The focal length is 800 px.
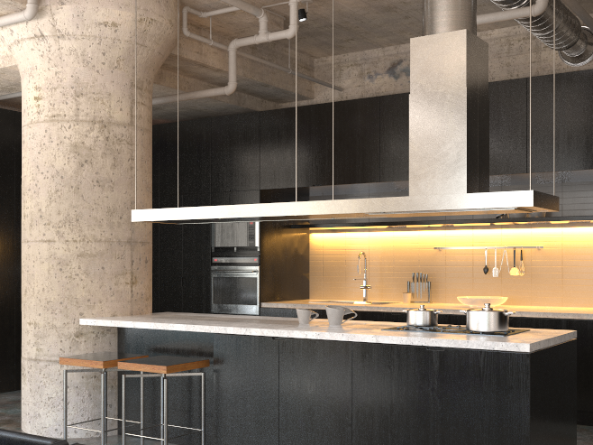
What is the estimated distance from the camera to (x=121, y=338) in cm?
638

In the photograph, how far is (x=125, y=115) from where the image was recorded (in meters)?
6.55

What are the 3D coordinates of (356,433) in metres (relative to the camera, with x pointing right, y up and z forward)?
(0.36, -1.28, 4.80)

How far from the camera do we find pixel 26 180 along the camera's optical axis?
653 centimetres

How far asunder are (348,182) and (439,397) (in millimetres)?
3832

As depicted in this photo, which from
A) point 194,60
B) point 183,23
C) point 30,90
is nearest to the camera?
point 30,90

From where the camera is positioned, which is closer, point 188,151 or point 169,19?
point 169,19

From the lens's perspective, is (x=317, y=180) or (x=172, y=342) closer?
(x=172, y=342)

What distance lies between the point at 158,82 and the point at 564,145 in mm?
3924

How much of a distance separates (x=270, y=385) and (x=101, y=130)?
8.50ft

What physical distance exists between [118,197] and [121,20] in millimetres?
1380

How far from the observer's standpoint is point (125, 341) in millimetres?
6352

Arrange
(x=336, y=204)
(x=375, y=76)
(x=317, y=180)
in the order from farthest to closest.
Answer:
(x=375, y=76) → (x=317, y=180) → (x=336, y=204)

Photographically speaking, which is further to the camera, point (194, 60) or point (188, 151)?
point (188, 151)

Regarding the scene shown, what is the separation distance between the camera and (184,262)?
9218mm

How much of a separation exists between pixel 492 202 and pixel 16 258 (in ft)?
19.0

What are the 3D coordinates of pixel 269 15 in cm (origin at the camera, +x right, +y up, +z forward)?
(-26, 196, 771)

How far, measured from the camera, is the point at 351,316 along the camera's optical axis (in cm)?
799

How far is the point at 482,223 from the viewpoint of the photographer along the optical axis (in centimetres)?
795

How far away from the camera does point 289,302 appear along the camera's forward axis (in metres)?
8.61

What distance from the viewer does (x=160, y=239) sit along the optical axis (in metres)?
9.43

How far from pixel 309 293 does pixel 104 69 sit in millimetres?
4020

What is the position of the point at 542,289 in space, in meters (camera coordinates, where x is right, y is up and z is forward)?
(2.46, -0.67, 7.96)
